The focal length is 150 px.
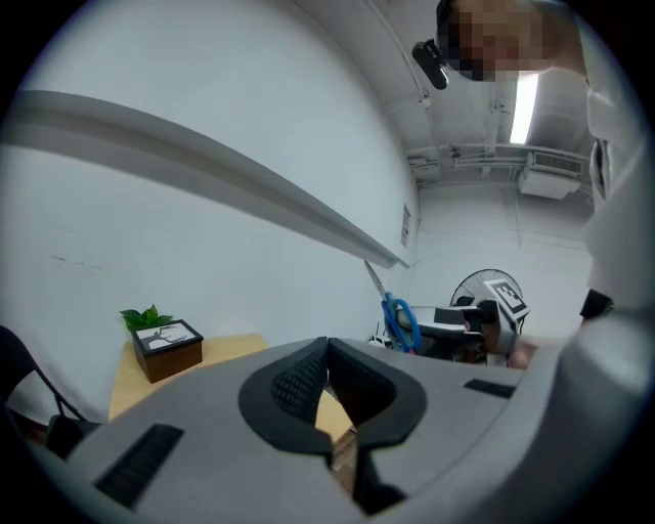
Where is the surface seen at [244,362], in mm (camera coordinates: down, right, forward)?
(54, -45, 69)

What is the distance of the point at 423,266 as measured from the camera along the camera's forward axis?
2.590m

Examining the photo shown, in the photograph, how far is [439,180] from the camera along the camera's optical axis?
8.650 ft

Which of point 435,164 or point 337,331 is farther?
point 435,164

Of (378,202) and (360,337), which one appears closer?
(378,202)

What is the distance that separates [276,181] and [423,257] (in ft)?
9.327

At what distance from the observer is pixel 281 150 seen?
23.09 inches

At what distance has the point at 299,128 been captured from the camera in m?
0.633

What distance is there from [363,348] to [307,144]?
2.973 feet

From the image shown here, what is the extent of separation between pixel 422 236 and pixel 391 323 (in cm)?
315.3

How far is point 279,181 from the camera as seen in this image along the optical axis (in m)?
0.651

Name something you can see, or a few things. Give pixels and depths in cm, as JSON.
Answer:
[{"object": "scissors", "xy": [397, 315], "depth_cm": 18.2}]

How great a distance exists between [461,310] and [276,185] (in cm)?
81.0

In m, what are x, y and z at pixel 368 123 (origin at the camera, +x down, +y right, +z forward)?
(-1.360, 0.399, 1.184)

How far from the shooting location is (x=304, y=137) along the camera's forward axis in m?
0.666

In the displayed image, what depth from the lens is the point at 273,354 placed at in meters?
0.081

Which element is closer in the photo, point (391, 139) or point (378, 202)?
point (378, 202)

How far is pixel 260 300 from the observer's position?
30.21 inches
